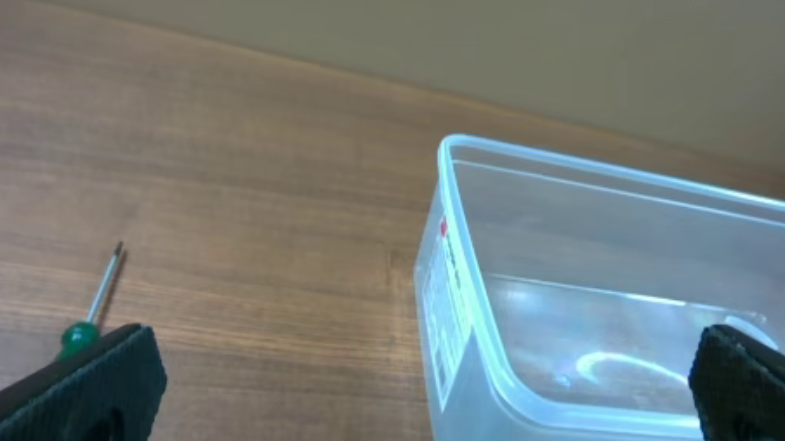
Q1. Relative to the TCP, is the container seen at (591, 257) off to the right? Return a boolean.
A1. true

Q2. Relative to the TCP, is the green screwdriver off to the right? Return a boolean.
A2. false

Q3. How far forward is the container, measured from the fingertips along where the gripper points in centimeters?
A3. It's 24.9 centimetres.

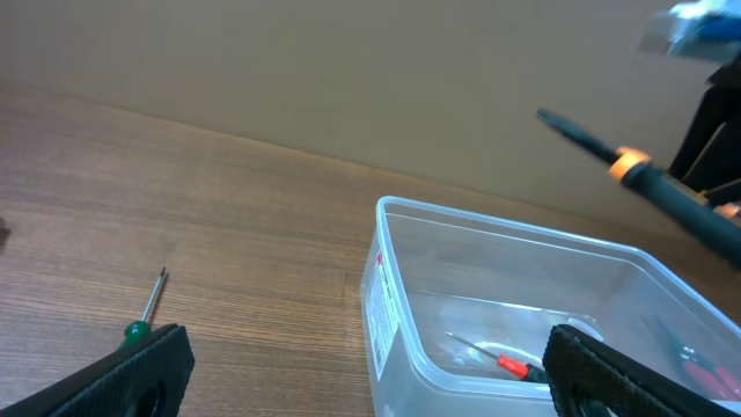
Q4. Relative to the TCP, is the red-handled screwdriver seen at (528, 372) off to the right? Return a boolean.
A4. true

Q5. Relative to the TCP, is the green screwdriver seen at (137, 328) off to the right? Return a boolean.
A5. false

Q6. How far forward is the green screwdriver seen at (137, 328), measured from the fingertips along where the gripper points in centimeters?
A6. It's 12.2 centimetres.

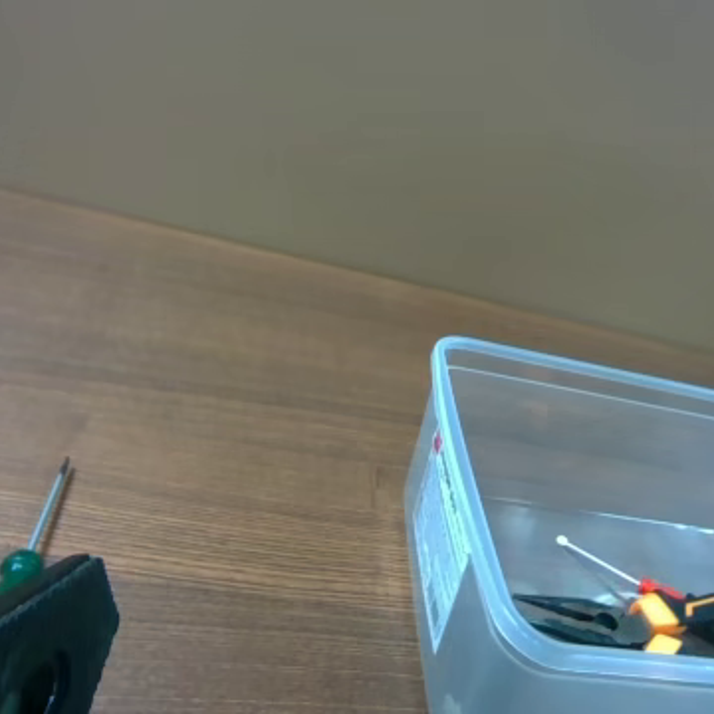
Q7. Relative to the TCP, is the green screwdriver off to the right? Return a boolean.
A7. false

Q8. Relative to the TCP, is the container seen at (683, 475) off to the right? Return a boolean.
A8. true

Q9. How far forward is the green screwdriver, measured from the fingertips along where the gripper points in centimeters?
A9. It's 12.5 centimetres.

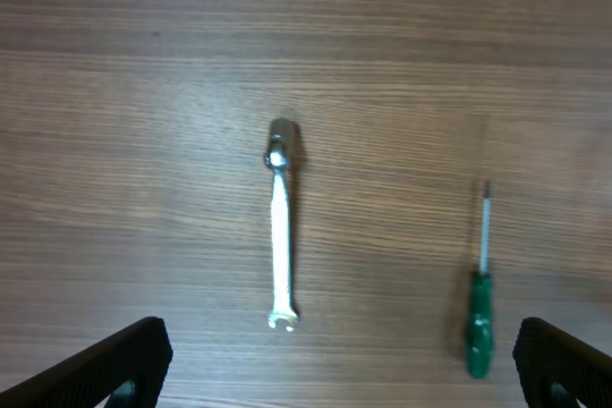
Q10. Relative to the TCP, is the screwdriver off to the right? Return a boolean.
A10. true

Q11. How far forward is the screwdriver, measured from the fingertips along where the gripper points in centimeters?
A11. It's 11.3 centimetres.

